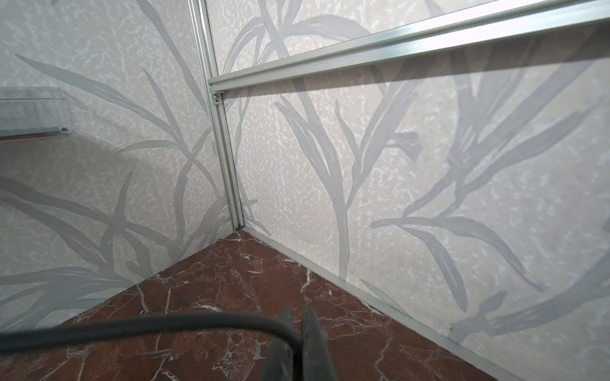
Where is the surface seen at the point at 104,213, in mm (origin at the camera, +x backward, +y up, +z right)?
(-492, -49, -457)

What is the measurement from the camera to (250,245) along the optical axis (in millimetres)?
606

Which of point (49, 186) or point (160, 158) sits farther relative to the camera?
point (160, 158)

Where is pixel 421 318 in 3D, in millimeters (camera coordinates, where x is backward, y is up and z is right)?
(-396, -204, 197)

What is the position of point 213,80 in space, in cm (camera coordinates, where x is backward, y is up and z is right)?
(-55.8, 26.0, -23.4)

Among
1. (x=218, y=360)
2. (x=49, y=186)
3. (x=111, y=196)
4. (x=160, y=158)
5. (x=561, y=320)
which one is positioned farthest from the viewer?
(x=160, y=158)

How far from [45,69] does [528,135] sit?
2.445 ft

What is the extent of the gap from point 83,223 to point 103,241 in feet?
0.183

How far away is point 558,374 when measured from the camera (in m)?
0.292

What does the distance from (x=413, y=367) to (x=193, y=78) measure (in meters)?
0.718

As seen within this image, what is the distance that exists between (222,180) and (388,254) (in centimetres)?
51.1

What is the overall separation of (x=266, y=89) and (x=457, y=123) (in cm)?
36.5

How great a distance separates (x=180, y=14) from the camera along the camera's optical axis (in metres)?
0.530

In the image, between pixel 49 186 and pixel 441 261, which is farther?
pixel 49 186

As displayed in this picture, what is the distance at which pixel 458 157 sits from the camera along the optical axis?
0.298m

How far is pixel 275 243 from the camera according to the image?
24.18 inches

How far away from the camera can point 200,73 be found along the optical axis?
587 millimetres

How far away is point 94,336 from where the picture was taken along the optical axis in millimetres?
53

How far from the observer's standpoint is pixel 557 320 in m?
0.280

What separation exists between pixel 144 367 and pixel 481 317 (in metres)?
0.501

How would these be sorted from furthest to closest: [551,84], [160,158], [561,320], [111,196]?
[160,158], [111,196], [561,320], [551,84]

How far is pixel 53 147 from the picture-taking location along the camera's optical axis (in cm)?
41.6

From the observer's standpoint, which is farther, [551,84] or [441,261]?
[441,261]
